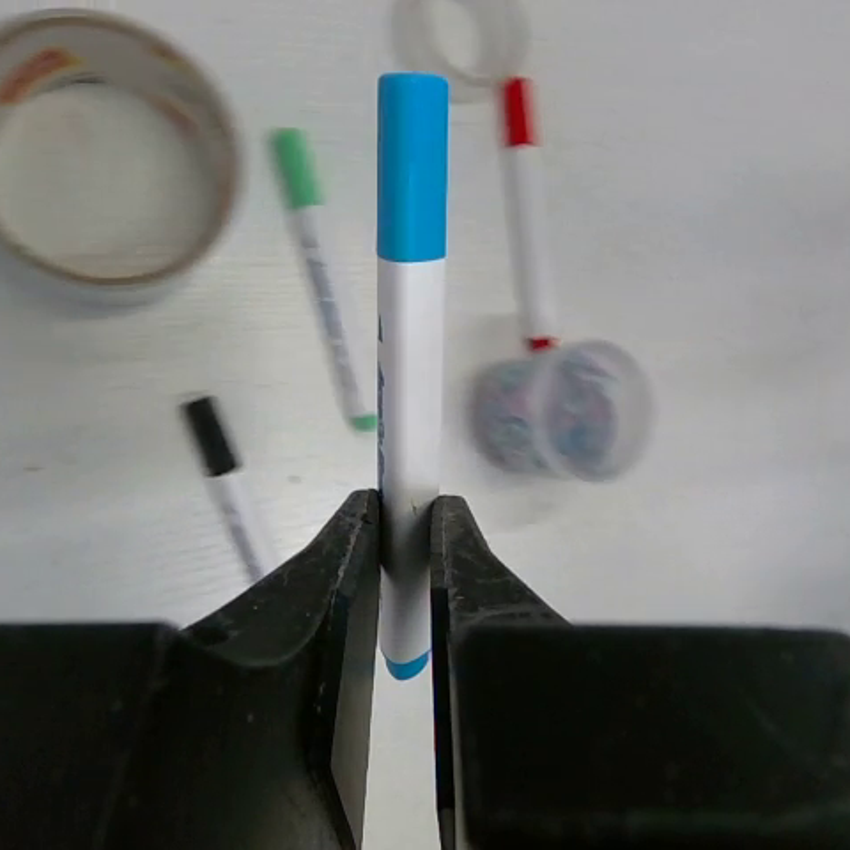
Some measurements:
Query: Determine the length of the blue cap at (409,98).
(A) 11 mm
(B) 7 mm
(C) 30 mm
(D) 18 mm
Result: (C)
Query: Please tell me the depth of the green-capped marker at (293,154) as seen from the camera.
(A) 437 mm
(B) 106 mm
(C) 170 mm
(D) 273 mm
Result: (D)
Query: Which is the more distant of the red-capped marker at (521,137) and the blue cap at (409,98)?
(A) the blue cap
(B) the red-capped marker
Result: (B)
